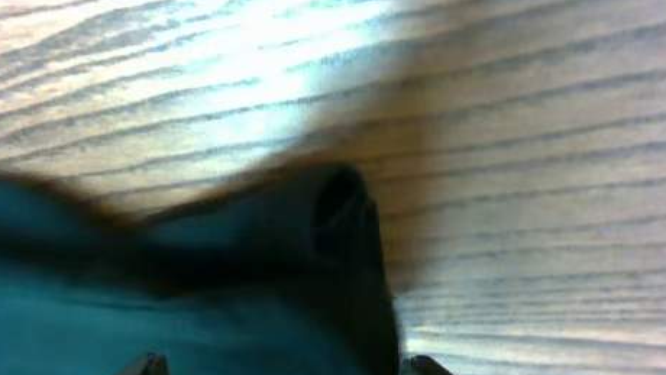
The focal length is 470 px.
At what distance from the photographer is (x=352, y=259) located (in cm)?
15.9

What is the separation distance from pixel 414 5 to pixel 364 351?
0.387 ft

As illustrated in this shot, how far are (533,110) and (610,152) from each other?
0.98 inches

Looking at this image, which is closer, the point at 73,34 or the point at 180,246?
the point at 73,34

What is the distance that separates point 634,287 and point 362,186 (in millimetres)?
91

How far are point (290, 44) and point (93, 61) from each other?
0.213ft

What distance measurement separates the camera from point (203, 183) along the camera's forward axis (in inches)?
6.21

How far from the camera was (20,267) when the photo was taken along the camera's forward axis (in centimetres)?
17.9

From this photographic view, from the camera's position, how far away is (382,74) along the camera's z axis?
0.138m

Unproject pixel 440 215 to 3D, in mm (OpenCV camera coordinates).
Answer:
(34, 9, 153)

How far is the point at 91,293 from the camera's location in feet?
0.589

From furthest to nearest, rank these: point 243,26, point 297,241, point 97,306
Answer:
1. point 97,306
2. point 297,241
3. point 243,26

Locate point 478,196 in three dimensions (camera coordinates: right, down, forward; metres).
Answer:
(0.044, 0.003, 0.149)

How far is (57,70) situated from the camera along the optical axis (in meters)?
0.147

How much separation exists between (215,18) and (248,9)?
1.0 centimetres

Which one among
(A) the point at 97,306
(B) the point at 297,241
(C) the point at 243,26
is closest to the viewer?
(C) the point at 243,26

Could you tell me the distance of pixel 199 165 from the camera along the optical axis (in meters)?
0.155

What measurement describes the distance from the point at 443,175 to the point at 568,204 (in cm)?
3.7

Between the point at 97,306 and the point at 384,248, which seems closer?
the point at 384,248

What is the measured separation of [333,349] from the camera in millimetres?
174

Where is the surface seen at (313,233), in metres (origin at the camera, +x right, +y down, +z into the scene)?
(-0.007, 0.016, 0.157)

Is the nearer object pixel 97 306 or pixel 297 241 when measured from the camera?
pixel 297 241

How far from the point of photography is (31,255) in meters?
0.177
